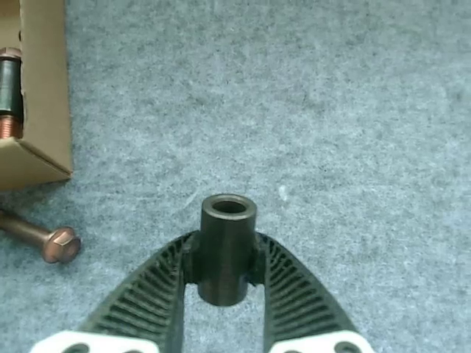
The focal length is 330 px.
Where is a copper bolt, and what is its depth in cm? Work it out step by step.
Location: (59, 244)
Opposite edges: (6, 232), (79, 250)
Size in the image = sqrt((79 - 6)**2 + (250 - 232)**2) = 75 px
Real size ~ 4.3 cm
Depth = focal length * real size / size in the image = 330 * 4.3 / 75 = 18.9 cm
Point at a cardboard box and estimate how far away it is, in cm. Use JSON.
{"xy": [38, 158], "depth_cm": 16.8}
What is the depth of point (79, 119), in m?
0.211
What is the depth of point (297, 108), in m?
0.211
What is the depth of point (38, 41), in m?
0.185
